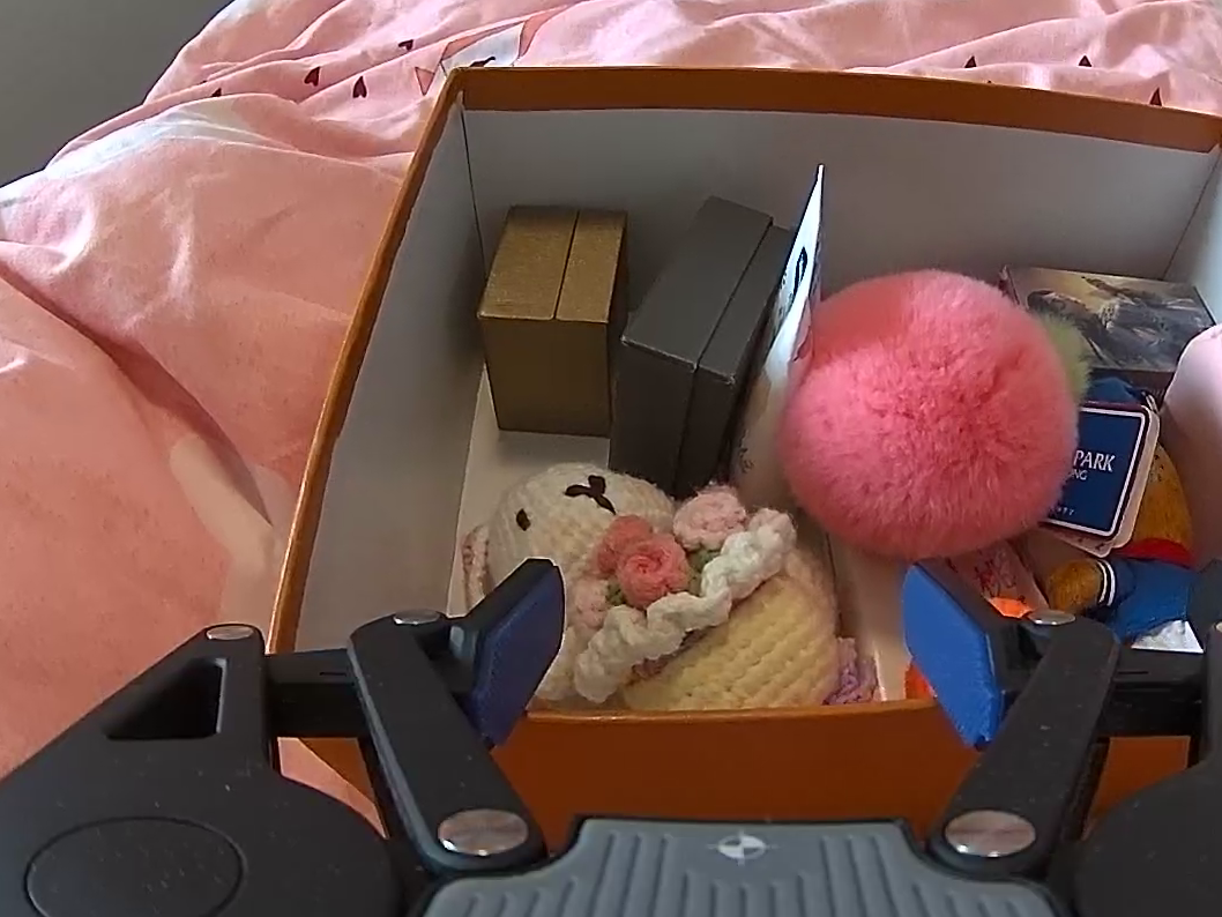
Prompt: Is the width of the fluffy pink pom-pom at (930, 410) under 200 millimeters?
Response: Yep

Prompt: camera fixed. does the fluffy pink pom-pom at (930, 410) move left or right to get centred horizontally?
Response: Left

